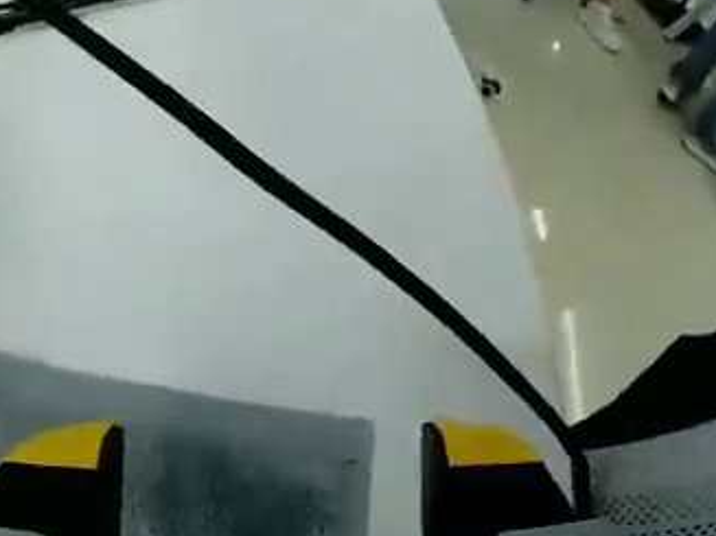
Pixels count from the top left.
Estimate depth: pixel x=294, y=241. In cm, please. 17.4 cm, roughly.
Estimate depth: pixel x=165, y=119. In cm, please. 19.3 cm, roughly.
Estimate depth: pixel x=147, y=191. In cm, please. 17.5 cm, roughly.
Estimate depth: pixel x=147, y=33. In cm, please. 21.8 cm, roughly.
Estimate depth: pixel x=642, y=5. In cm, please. 201.6 cm, roughly.
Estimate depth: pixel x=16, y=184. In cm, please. 16.7 cm, roughly.
